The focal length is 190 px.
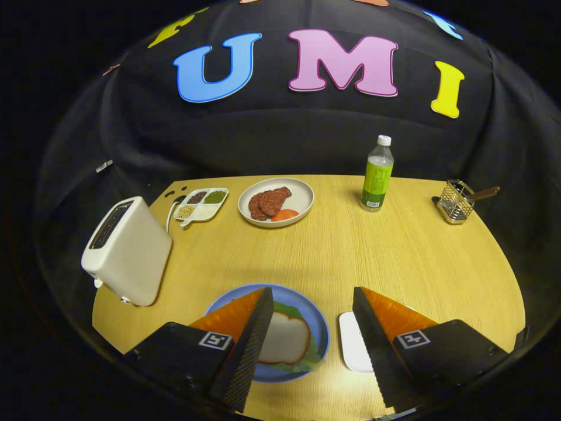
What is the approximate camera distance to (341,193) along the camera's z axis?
21.33 inches

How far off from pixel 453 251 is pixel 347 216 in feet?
0.989

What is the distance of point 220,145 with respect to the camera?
0.655 meters

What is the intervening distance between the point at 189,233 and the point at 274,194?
0.271m

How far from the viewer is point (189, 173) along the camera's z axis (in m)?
0.764

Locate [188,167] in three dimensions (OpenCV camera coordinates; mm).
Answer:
(-402, -209, 739)

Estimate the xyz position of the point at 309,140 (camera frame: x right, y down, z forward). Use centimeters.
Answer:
(8.8, -27.3, 60.2)

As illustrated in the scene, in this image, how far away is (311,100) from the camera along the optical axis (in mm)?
501

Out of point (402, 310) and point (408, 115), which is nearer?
point (402, 310)

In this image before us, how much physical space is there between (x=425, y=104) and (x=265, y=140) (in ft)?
1.932

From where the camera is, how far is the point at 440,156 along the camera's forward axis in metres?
0.539

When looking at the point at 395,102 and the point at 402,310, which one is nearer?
the point at 402,310

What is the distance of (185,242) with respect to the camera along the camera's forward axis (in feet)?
1.506

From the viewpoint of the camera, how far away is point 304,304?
0.937 ft

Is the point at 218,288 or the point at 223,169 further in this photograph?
the point at 223,169

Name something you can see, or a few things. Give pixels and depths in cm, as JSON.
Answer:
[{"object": "round blue plate", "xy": [319, 327], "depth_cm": 24.7}]

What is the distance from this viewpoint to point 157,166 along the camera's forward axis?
0.745 m

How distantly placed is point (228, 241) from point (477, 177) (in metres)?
1.002
